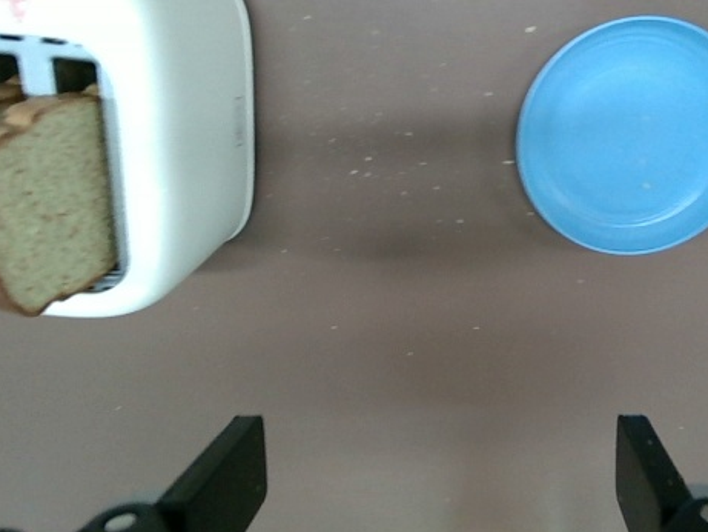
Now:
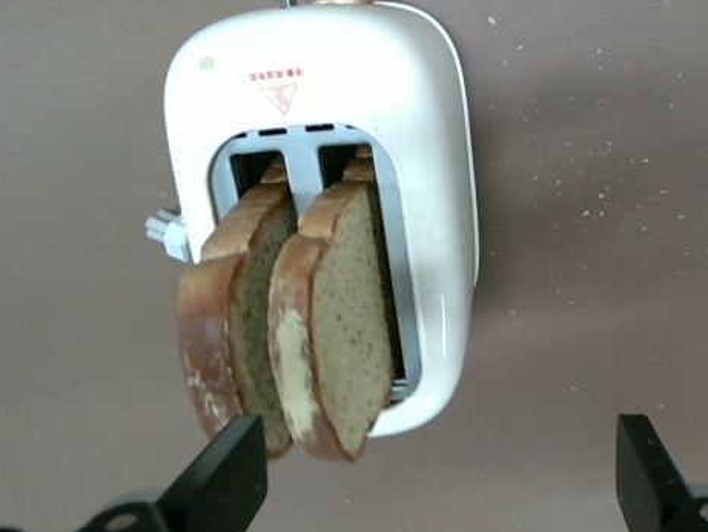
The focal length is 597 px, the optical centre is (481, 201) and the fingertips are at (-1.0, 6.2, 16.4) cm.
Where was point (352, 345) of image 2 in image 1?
[45, 221]
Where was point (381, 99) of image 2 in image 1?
[107, 27]
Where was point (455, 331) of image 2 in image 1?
[173, 239]
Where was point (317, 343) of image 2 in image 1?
out of view
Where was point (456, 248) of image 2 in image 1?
[176, 166]
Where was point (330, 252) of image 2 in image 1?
[24, 138]
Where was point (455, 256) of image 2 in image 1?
[172, 171]
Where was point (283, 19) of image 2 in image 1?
out of view
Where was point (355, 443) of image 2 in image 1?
[34, 303]
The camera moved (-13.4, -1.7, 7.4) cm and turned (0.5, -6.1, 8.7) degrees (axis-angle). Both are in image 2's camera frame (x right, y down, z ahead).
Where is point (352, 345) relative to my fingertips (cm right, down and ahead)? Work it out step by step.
Match in image 1: (45, 221)
Lens distortion: small
Without the rotation = (45, 221) rotated by (-0.5, 6.1, -8.7) degrees = (143, 281)
Shift in x = 143 - 352 = -209 px
Pixels from centre = 143 - 481 = -338 px
Depth = (focal length * move right - pixels from centre * move ahead) / shift = (597 * (-13.4) - (-338) * 7.4) / (-209) = (-7999.8 - (-2501.2)) / (-209) = -5498.6 / (-209) = 26.3 cm
Right of the camera = (x - centre x) * depth / focal length = (352 - 481) * 26.3 / 597 = -5.7 cm
Down from the camera = (y - centre y) * depth / focal length = (345 - 201) * 26.3 / 597 = 6.3 cm
Offset = (right, down, depth) - fingertips = (-5.7, 6.3, 26.3) - (-1.0, 6.2, 16.4) = (-4.7, 0.1, 9.9) cm
Between the fingers? no
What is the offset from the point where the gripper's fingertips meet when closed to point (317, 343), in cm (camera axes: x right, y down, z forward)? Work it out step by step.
Match in image 1: out of view, so can't triangulate
Depth by eye ~ 22.3 cm
Right of the camera = (x - centre x) * depth / focal length = (317 - 481) * 22.3 / 597 = -6.1 cm
Down from the camera = (y - centre y) * depth / focal length = (343 - 201) * 22.3 / 597 = 5.3 cm
Offset = (right, down, depth) - fingertips = (-6.1, 5.3, 22.3) - (-1.0, 6.2, 16.4) = (-5.1, -0.9, 5.9) cm
Between the fingers? no
